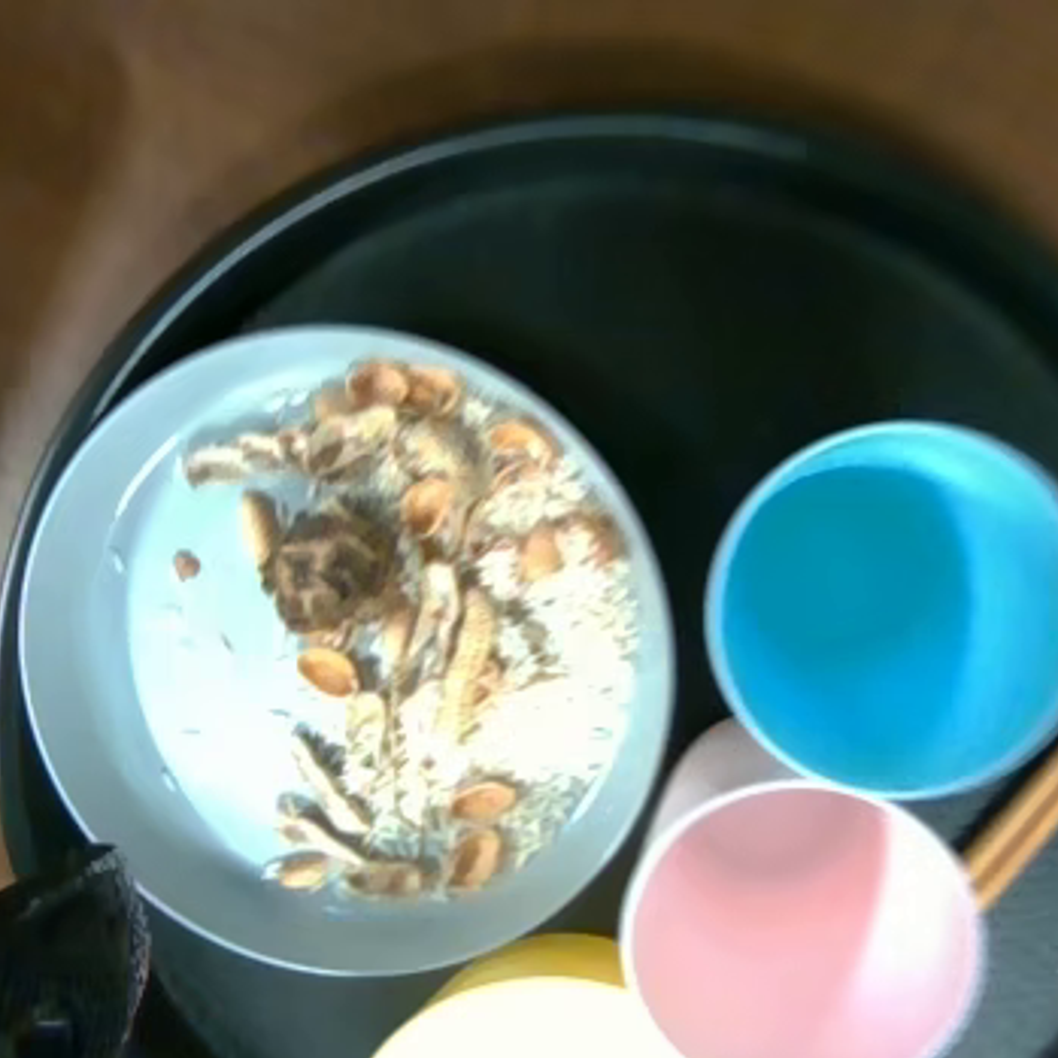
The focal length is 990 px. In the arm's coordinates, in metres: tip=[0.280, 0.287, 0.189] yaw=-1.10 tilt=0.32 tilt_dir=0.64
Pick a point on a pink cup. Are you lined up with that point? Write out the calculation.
Pink cup: at (804, 923)
Where the gripper would land: (642, 596)
Error right in the picture ≈ 0.044 m
Error up in the picture ≈ -0.084 m
Picture right, in the arm's axes = (cos(yaw), sin(yaw)) = (cos(-1.10), sin(-1.10)) = (0.454, -0.891)
Picture up, in the arm's axes = (-sin(yaw), cos(yaw)) = (0.891, 0.454)
Move = error right * picture right + error up * picture up = 0.044 * (0.454, -0.891) + (-0.084) * (0.891, 0.454) = (-0.055, -0.077) m
New position = tip + move = (0.280, 0.287) + (-0.055, -0.077) = (0.225, 0.210) m
Distance to move = sqrt((-0.055)^2 + (-0.077)^2) = 0.095 m
Lined up (within 0.02 m)? 0.095 >= 0.02, so no
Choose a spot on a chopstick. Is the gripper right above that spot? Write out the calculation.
Chopstick: at (1026, 823)
Where the gripper would land: (642, 596)
Error right in the picture ≈ 0.113 m
Error up in the picture ≈ -0.067 m
Picture right, in the arm's axes = (cos(yaw), sin(yaw)) = (cos(-1.10), sin(-1.10)) = (0.454, -0.891)
Picture up, in the arm's axes = (-sin(yaw), cos(yaw)) = (0.891, 0.454)
Move = error right * picture right + error up * picture up = 0.113 * (0.454, -0.891) + (-0.067) * (0.891, 0.454) = (-0.008, -0.131) m
New position = tip + move = (0.280, 0.287) + (-0.008, -0.131) = (0.272, 0.156) m
Distance to move = sqrt((-0.008)^2 + (-0.131)^2) = 0.131 m
Lined up (within 0.02 m)? 0.131 >= 0.02, so no
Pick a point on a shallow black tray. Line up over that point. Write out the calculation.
Shallow black tray: at (729, 283)
Where the gripper would land: (642, 596)
Error right in the picture ≈ 0.023 m
Error up in the picture ≈ 0.087 m
Picture right, in the arm's axes = (cos(yaw), sin(yaw)) = (cos(-1.10), sin(-1.10)) = (0.454, -0.891)
Picture up, in the arm's axes = (-sin(yaw), cos(yaw)) = (0.891, 0.454)
Move = error right * picture right + error up * picture up = 0.023 * (0.454, -0.891) + 0.087 * (0.891, 0.454) = (0.088, 0.019) m
New position = tip + move = (0.280, 0.287) + (0.088, 0.019) = (0.368, 0.306) m
Distance to move = sqrt(0.088^2 + 0.019^2) = 0.090 m
Lined up already (within 0.02 m)? 0.090 >= 0.02, so no
